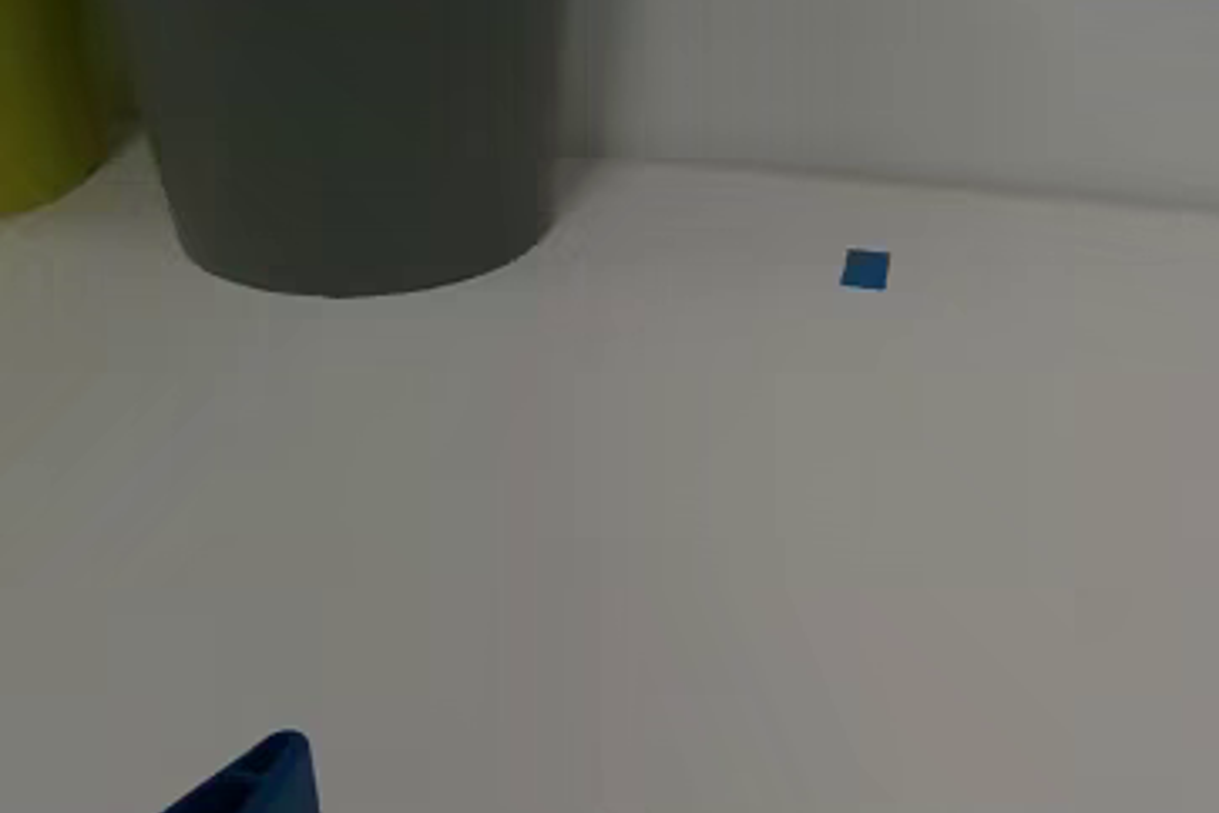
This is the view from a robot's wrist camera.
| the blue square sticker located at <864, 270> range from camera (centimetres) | 57.0 |
